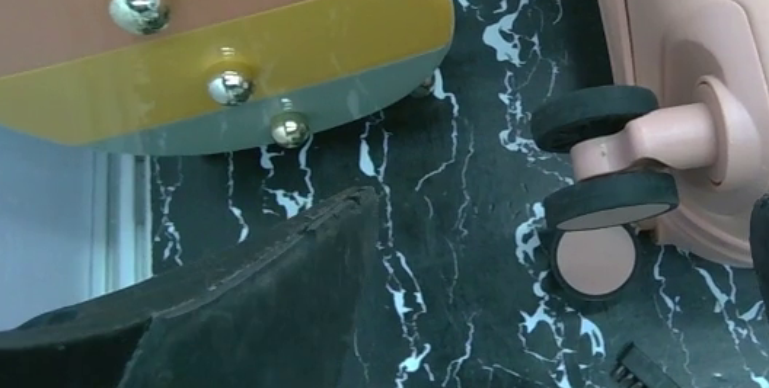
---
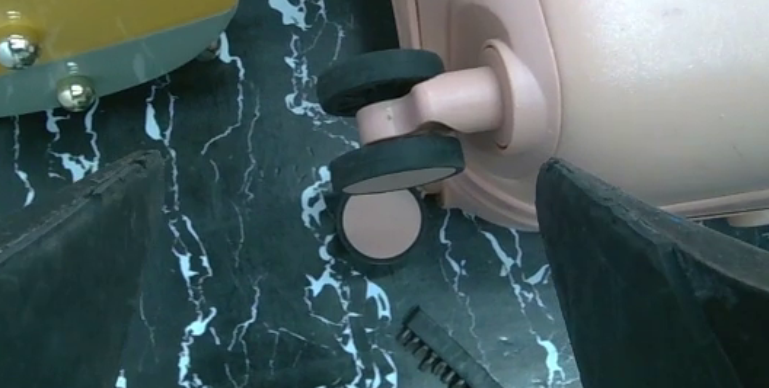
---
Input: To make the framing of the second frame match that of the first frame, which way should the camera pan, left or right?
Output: Left
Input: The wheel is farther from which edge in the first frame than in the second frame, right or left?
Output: Left
